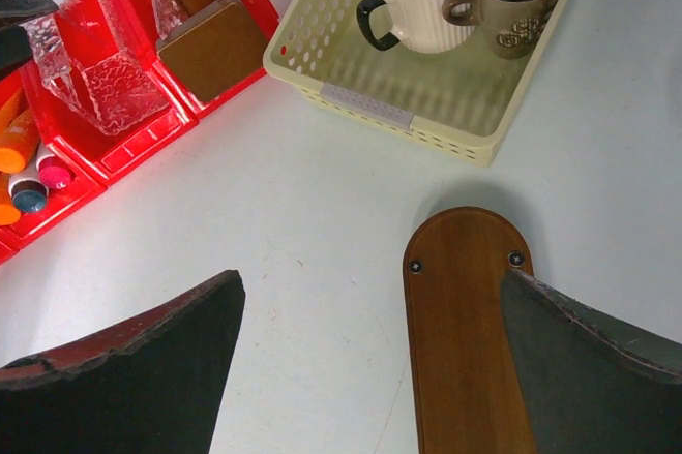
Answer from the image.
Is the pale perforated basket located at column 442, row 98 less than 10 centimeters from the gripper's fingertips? No
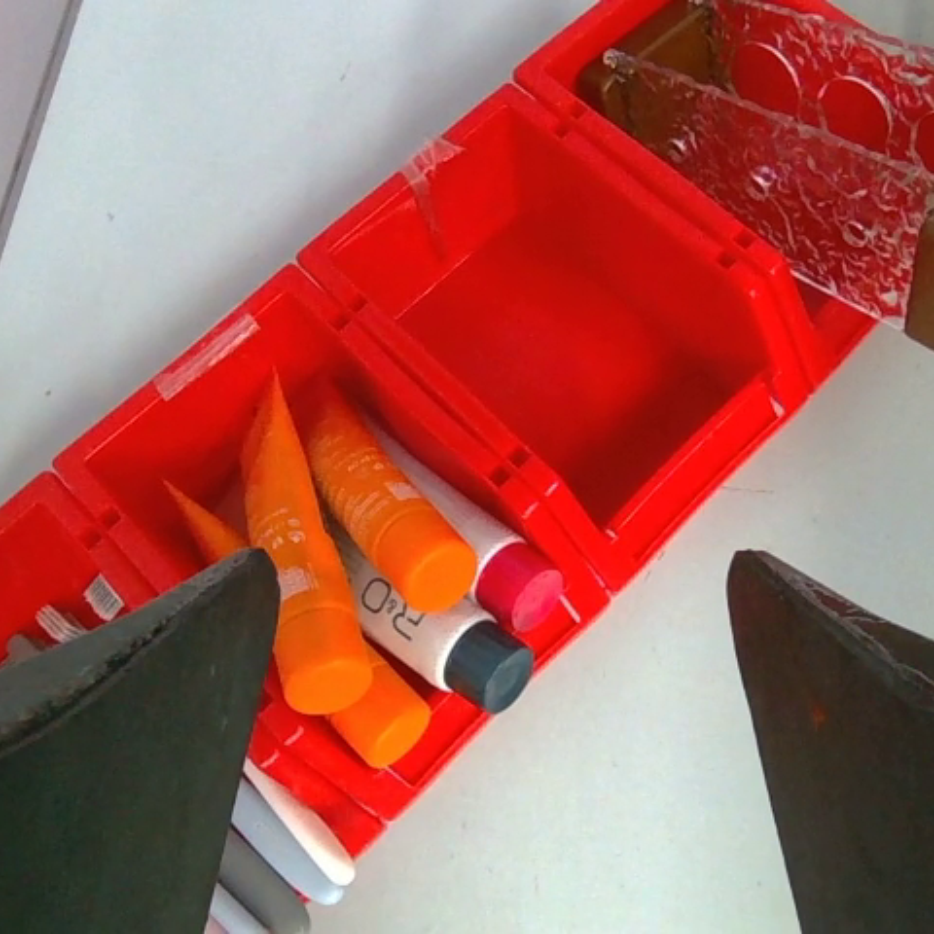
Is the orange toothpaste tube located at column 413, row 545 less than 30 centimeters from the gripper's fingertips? Yes
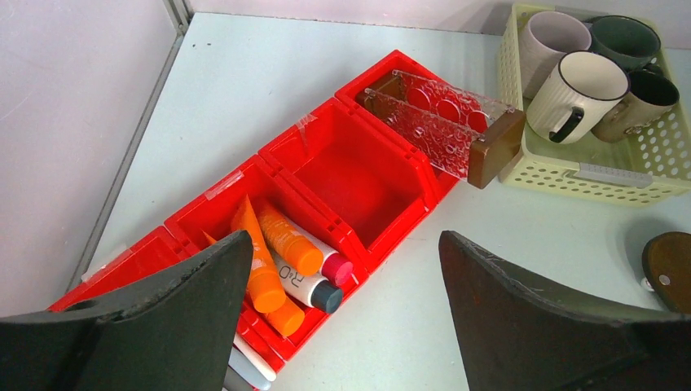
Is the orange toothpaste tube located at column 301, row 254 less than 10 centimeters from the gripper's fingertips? No
